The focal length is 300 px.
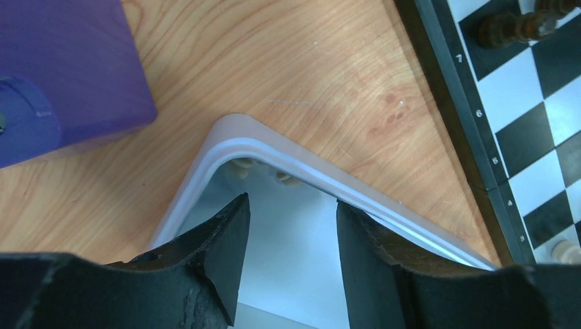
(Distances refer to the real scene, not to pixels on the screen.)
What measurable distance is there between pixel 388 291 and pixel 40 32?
11.0 centimetres

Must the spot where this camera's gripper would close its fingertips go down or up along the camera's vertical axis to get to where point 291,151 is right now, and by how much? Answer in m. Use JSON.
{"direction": "up", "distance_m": 0.024}

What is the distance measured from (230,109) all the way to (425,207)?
131 mm

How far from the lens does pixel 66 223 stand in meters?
0.143

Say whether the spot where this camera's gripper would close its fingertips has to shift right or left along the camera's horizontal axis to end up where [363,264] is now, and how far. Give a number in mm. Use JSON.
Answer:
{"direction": "right", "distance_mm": 22}

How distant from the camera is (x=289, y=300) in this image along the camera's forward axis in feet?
0.613

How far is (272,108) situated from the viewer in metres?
0.146

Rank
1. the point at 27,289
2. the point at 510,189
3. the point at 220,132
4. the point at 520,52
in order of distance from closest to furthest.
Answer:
the point at 27,289, the point at 220,132, the point at 520,52, the point at 510,189

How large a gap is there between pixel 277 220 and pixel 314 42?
0.311ft

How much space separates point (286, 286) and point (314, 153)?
0.286 feet

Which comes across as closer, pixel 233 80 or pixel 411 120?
pixel 233 80

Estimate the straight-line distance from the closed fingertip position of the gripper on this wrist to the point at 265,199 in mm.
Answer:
19

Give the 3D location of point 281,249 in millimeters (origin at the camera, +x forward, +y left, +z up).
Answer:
(173, 9, -48)

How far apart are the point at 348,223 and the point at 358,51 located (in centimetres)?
8.5

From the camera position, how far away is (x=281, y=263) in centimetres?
17.6

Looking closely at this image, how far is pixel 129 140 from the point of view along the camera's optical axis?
0.137 m

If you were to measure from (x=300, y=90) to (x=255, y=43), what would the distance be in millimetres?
30

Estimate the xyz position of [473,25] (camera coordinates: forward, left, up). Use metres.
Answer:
(0.136, -0.082, 0.066)

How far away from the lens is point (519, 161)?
0.168 m

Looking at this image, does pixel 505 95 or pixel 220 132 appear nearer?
pixel 220 132

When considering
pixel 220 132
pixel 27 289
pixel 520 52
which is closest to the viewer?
pixel 27 289

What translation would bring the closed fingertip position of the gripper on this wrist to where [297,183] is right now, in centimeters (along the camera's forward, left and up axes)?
(1.2, -0.2, 0.9)

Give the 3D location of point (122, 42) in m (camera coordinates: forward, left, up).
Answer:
(0.116, 0.069, 0.050)

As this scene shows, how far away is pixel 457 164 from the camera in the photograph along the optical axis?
0.588 feet

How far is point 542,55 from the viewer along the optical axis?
5.85 inches

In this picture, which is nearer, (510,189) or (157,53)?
(157,53)

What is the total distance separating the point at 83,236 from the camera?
0.482ft
